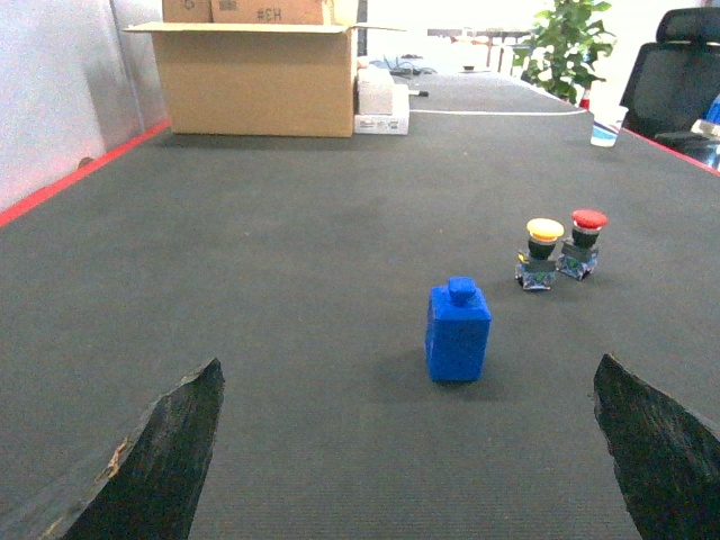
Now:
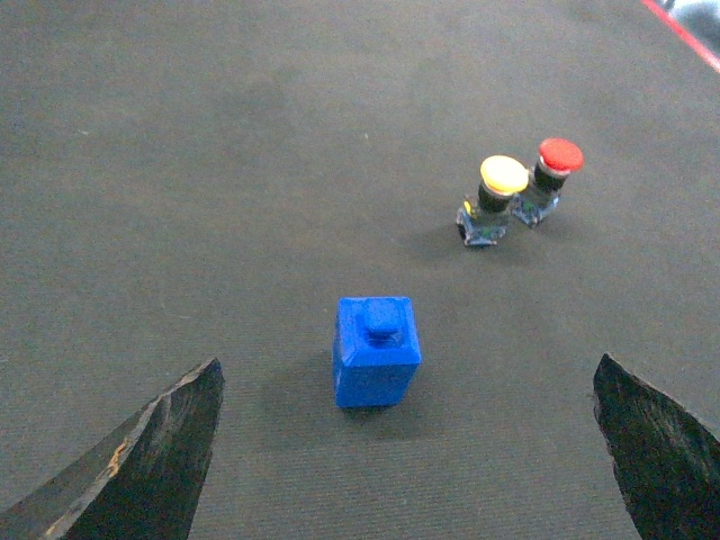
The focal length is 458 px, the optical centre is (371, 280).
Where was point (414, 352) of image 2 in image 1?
[486, 312]
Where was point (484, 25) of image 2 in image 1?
[528, 168]
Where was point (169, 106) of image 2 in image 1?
[298, 219]
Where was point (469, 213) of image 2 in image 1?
[523, 261]
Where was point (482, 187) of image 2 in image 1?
[530, 241]
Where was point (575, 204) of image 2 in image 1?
[616, 267]
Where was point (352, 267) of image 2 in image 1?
hidden
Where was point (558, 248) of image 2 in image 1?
[603, 292]
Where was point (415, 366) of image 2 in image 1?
[487, 325]
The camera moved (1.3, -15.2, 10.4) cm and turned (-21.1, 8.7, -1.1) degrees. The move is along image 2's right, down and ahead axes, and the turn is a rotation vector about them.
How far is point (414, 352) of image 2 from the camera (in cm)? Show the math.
In image 1: (486, 312)
Lens distortion: small
Without the rotation = (486, 312) rotated by (21.1, -8.7, 1.1) degrees = (418, 142)
Shift in y = 142 - 352 = -210 px
Pixels from centre = 142 - 280 = -138 px
Depth = (focal length × move down - pixels from centre × move ahead) / shift = (458 × (-15.2) - (-138) × 10.4) / (-210) = (-6961.6 - (-1435.2)) / (-210) = -5526.4 / (-210) = 26.3 cm
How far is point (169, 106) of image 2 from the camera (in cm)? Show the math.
In image 1: (298, 219)
Lens distortion: small
Without the rotation = (298, 219) rotated by (21.1, -8.7, 1.1) degrees = (212, 20)
Shift in y = 20 - 106 = -86 px
Pixels from centre = 20 - 280 = -260 px
Depth = (focal length × move down - pixels from centre × move ahead) / shift = (458 × (-15.2) - (-260) × 10.4) / (-86) = (-6961.6 - (-2704)) / (-86) = -4257.6 / (-86) = 49.5 cm
